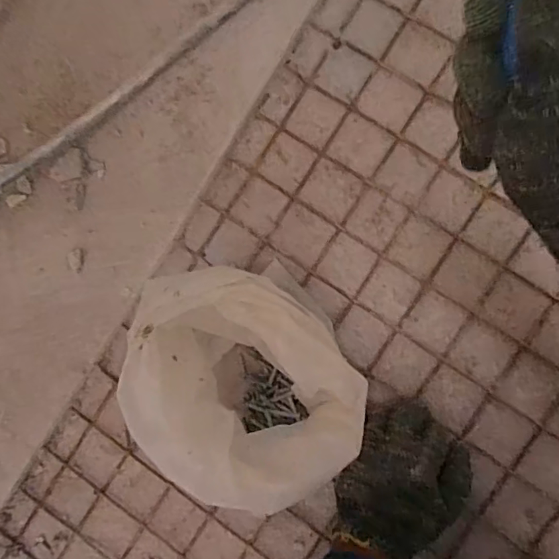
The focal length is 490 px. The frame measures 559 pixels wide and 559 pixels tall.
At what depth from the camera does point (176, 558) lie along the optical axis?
53.3cm

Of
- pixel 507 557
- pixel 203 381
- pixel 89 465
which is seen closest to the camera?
pixel 203 381

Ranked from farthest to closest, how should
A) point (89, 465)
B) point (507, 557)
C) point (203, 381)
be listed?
point (89, 465) > point (507, 557) > point (203, 381)

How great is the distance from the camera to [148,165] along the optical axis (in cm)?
53.2

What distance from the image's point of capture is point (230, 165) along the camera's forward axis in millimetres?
526

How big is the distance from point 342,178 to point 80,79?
0.314 m

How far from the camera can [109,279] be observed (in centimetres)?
53.6

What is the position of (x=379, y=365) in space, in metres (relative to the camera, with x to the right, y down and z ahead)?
(0.103, 0.089, 0.503)

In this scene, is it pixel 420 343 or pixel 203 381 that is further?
pixel 420 343

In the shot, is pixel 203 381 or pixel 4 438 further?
pixel 4 438

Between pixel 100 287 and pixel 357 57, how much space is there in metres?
0.368

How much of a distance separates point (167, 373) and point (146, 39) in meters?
0.380

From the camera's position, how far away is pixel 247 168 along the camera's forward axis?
1.724 ft

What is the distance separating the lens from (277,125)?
1.716 feet

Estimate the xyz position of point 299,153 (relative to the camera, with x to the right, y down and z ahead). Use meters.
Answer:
(0.021, -0.135, 0.520)

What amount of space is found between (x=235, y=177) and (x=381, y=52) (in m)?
0.198

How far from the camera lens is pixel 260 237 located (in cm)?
52.0

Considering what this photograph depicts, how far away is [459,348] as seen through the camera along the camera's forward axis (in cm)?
49.4

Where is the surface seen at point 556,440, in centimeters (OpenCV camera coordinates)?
(26.9, 15.6, 47.7)

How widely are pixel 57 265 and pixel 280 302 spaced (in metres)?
0.272

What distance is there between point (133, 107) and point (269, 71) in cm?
15.2

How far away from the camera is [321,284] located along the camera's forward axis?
0.510m
